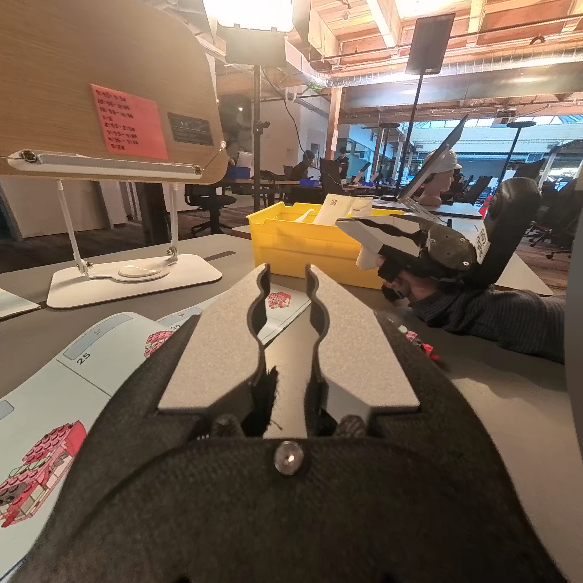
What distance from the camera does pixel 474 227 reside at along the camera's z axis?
113.2cm

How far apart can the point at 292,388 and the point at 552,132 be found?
304.82 inches

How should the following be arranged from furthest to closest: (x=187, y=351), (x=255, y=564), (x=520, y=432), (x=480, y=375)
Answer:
(x=480, y=375) → (x=520, y=432) → (x=187, y=351) → (x=255, y=564)

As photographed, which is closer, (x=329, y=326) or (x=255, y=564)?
(x=255, y=564)

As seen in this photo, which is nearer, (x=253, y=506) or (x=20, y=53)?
(x=253, y=506)

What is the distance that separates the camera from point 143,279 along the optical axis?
1.239 ft

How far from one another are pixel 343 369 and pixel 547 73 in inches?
263.57

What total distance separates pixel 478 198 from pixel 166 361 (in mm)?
4929

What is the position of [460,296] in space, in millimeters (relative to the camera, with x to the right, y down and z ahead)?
(201, 6, 290)

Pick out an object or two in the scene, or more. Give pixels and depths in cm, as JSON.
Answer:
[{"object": "open light-blue brick-building instruction booklet", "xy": [94, 353], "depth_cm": 19.7}, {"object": "yellow plastic bin", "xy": [302, 249], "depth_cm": 41.4}]

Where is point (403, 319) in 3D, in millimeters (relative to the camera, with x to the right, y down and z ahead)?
(153, 38, 333)

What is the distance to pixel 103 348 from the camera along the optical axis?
7.87 inches

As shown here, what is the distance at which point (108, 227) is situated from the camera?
3.513 metres

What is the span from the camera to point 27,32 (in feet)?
0.866

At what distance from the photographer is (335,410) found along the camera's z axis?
0.072 metres

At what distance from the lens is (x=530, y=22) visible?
349.0cm

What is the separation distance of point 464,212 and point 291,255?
165.1cm

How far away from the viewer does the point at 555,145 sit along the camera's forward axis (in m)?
4.890
